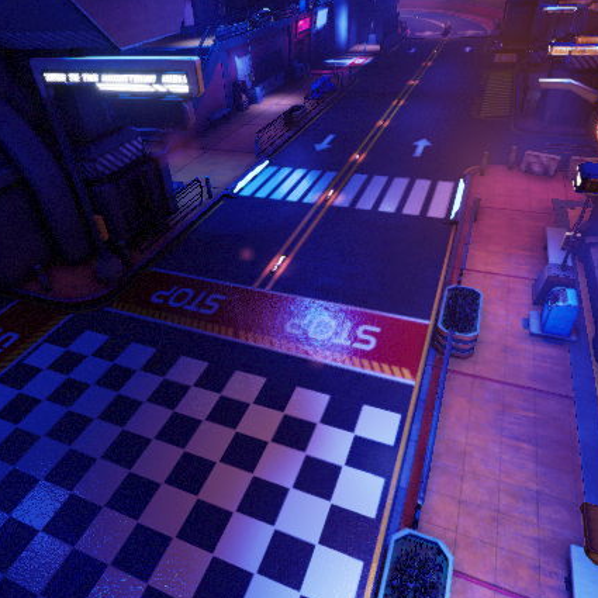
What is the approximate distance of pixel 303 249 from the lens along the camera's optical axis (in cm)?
1767

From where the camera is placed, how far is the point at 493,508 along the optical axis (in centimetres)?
913

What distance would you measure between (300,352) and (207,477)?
4.47 meters

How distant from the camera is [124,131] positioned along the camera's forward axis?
17.6m

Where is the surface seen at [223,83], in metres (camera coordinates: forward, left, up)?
(31.36, 5.39, 15.08)

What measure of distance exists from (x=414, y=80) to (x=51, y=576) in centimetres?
4070

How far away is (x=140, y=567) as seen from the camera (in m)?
8.56

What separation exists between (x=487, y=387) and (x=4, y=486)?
38.6ft

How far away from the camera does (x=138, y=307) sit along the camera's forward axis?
597 inches

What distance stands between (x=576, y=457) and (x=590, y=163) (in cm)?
885

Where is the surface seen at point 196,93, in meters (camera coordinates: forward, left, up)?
(10.86, 2.52, 5.00)

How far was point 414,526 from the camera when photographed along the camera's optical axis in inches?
325

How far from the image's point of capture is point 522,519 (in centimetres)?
893

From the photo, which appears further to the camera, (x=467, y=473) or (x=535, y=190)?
(x=535, y=190)

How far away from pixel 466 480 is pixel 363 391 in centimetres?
320

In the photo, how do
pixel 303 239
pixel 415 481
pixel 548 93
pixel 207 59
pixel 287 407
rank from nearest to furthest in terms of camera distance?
pixel 415 481
pixel 287 407
pixel 303 239
pixel 548 93
pixel 207 59

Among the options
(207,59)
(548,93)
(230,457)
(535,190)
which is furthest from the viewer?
(207,59)

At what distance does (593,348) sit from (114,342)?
45.0ft

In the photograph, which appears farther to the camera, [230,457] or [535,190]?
[535,190]

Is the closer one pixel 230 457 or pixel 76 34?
pixel 230 457

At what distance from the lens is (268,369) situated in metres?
12.6

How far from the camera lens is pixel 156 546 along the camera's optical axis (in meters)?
8.87

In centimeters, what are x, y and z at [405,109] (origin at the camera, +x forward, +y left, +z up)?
(3213, -744, 1336)
